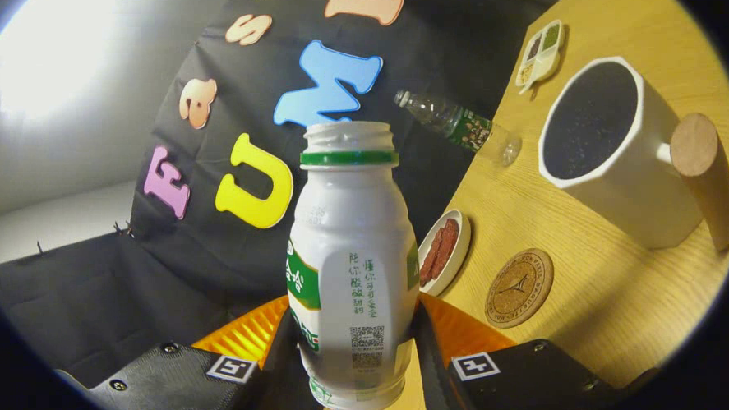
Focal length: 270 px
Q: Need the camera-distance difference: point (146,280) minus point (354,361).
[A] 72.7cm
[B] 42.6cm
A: [A]
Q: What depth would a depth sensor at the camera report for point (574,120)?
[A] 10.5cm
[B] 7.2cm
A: [A]
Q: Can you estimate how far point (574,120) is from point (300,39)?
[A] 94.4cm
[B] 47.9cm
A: [A]
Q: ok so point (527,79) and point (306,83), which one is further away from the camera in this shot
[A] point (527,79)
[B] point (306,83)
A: [B]
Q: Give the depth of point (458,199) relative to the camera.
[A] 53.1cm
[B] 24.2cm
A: [A]
